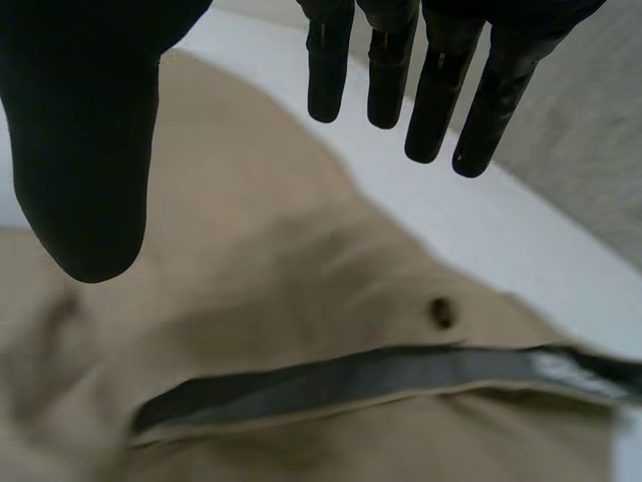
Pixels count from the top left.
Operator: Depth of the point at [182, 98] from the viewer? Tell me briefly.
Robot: The camera sees the point at [182, 98] at a depth of 42.8 cm.
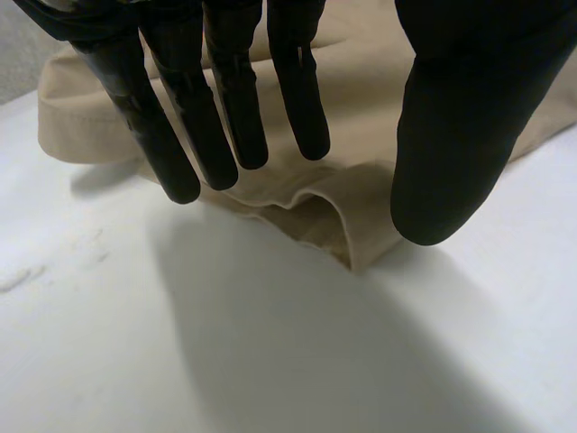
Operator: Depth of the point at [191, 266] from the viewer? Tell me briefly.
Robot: The camera sees the point at [191, 266] at a depth of 15.5 cm.
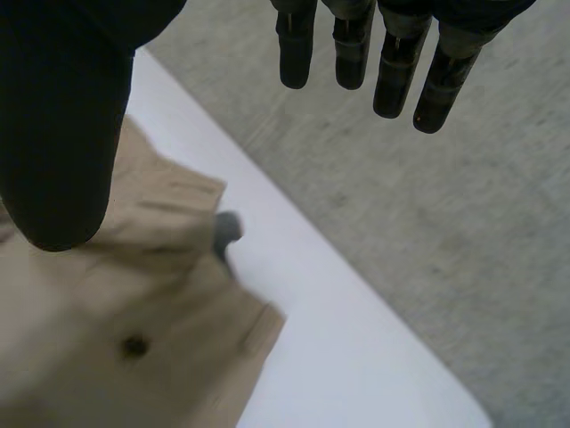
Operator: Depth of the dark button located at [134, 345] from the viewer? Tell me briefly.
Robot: The camera sees the dark button located at [134, 345] at a depth of 25.5 cm.
